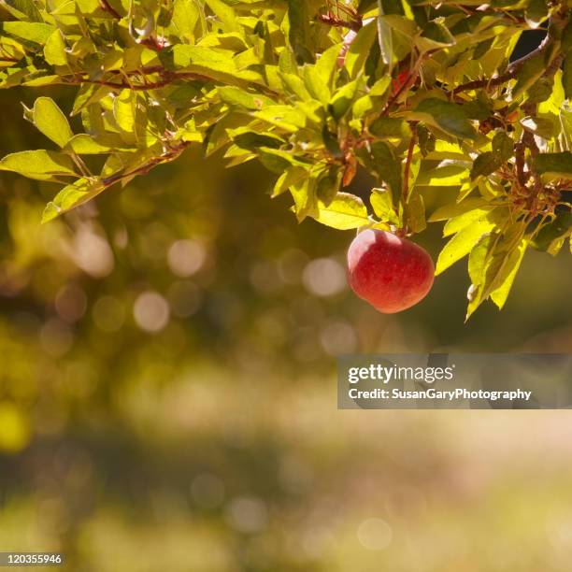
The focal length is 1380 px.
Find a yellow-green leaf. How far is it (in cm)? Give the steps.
Pixel: (343, 212)
Opposite edges: (318, 212), (366, 212)
Size in the image = 366 - 318 = 48 px
Actual size ~ 4.2 cm
Distance = focal length * actual size / size in the image = 1380 * 4.2 / 48 = 120.8 cm
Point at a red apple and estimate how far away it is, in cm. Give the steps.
Pixel: (389, 270)
Opposite edges: (350, 247), (426, 293)
Size in the image = sqrt((426 - 350)**2 + (293 - 247)**2) = 89 px
Actual size ~ 8.1 cm
Distance = focal length * actual size / size in the image = 1380 * 8.1 / 89 = 125.6 cm
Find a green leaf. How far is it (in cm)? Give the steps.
Pixel: (495, 265)
Opposite edges: (467, 319), (519, 221)
Size in the image = sqrt((519 - 467)**2 + (319 - 221)**2) = 111 px
Actual size ~ 8.9 cm
Distance = focal length * actual size / size in the image = 1380 * 8.9 / 111 = 110.6 cm
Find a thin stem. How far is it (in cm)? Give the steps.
Pixel: (408, 166)
Opposite edges: (404, 206), (414, 127)
Size in the image = sqrt((414 - 404)**2 + (206 - 127)**2) = 80 px
Actual size ~ 6.4 cm
Distance = focal length * actual size / size in the image = 1380 * 6.4 / 80 = 110.4 cm
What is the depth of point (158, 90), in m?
1.089
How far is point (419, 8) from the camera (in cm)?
96.0
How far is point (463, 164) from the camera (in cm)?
114.7
